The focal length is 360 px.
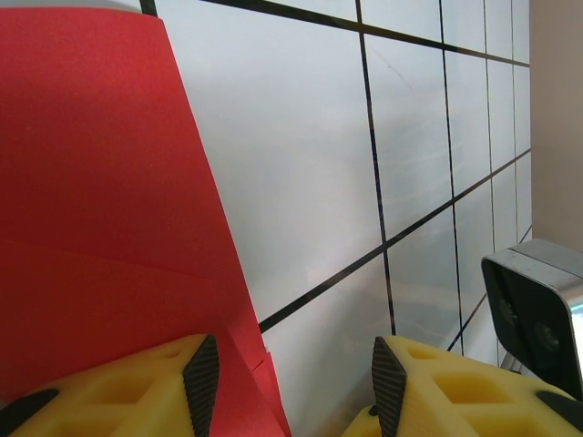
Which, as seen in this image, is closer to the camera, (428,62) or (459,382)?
(459,382)

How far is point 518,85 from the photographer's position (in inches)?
15.33

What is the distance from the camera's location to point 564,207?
498mm

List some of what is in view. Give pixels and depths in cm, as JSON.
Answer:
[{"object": "paper", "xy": [91, 181], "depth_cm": 7.7}]

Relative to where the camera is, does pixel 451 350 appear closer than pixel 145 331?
No

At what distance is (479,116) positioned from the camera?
11.35 inches

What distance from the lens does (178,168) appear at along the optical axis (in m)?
0.092

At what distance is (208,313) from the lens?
0.099 m

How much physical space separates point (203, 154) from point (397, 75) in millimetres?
127

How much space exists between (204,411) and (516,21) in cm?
46.1

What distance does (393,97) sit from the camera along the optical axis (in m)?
0.179

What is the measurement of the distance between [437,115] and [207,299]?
18.9 cm

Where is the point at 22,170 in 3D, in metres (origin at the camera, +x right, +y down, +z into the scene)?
(-0.051, -0.010, 0.068)

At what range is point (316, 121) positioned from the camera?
0.443 feet

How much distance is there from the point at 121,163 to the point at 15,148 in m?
0.020

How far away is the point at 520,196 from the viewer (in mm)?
416

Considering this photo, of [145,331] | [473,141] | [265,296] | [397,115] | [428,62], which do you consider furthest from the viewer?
[473,141]

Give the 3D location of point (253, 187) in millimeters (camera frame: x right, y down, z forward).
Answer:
(-11, -10, 113)
